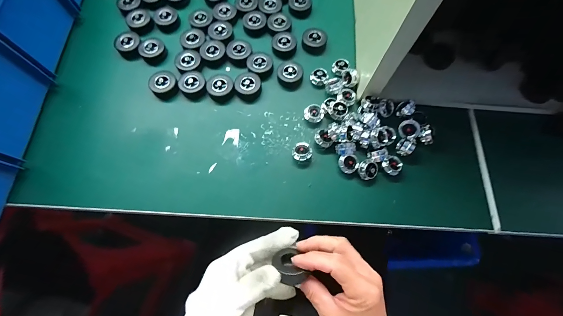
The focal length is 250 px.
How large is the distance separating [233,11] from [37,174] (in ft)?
1.186

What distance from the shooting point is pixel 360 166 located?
0.314m

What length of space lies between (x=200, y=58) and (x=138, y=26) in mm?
126

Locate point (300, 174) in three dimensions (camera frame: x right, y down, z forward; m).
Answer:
(0.025, 0.021, 0.330)

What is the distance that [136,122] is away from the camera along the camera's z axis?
35.5cm

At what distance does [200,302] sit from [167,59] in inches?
13.35

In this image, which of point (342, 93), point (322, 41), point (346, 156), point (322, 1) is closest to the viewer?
point (346, 156)

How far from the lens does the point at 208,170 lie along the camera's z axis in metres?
0.330

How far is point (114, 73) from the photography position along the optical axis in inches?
14.90

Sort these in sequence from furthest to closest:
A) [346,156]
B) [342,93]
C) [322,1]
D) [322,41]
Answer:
[322,1], [322,41], [342,93], [346,156]

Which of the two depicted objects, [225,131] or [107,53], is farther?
[107,53]

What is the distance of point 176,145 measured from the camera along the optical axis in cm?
34.3

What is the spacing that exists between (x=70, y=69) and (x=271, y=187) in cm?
35.5

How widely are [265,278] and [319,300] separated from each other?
0.057m

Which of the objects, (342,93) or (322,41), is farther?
(322,41)

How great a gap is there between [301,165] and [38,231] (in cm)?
57.0

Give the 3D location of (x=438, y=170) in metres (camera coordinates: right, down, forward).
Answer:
(0.206, 0.016, 0.334)

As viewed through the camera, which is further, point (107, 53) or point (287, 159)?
point (107, 53)

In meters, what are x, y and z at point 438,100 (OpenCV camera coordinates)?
(0.223, -0.083, 0.362)

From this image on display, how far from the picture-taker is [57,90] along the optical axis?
1.206ft

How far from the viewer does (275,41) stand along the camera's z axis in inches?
15.38

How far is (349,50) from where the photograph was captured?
1.323ft

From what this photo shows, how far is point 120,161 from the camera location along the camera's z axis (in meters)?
0.340
